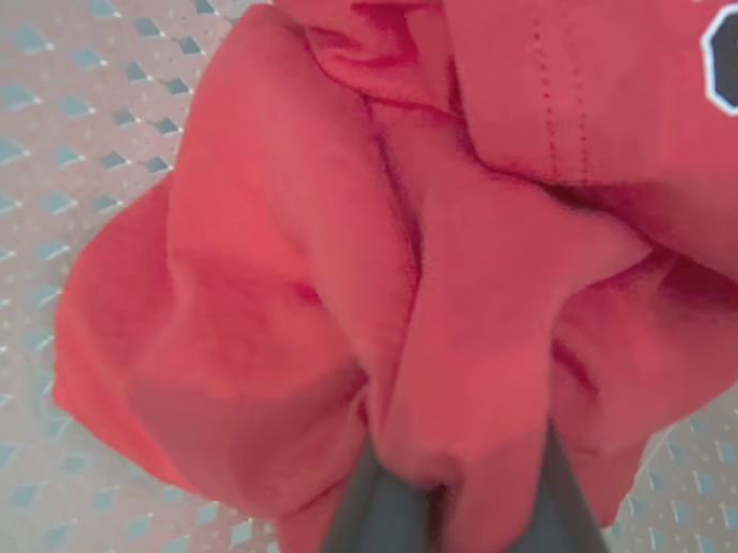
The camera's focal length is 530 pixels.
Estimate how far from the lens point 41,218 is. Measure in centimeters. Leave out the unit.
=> 17
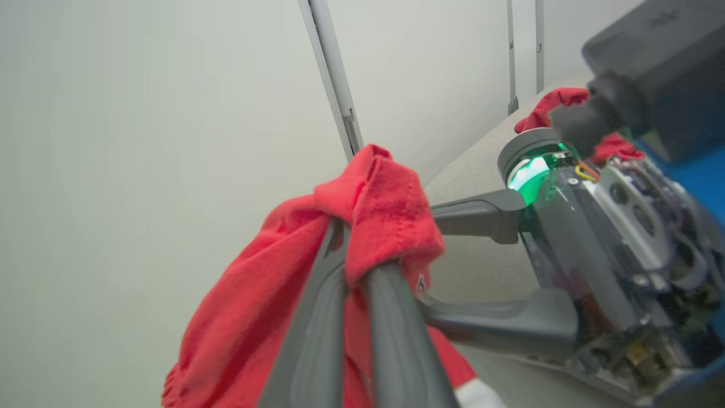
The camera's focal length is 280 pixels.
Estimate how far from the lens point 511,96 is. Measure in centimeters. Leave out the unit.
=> 145
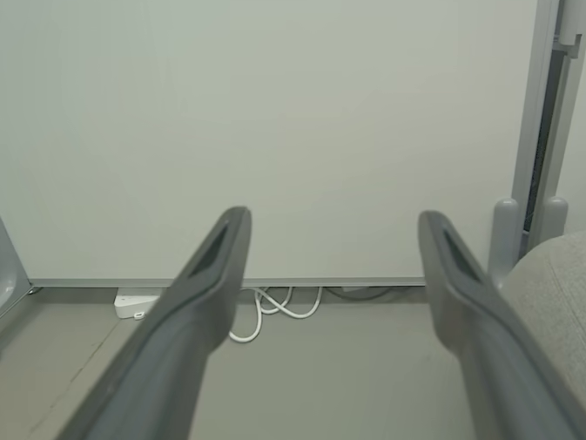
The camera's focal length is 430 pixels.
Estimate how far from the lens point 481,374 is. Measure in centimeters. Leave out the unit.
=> 7
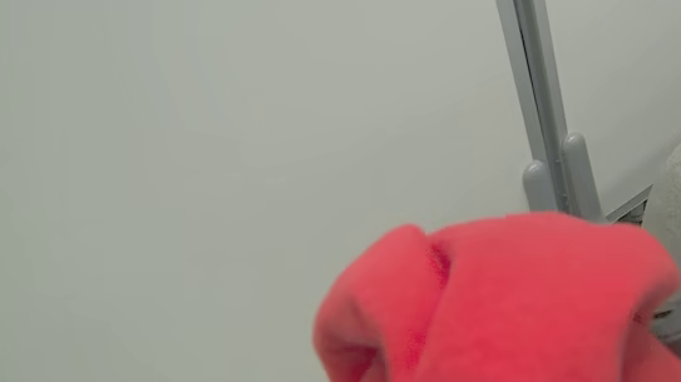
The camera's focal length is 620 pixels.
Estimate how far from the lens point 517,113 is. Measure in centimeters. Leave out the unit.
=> 72
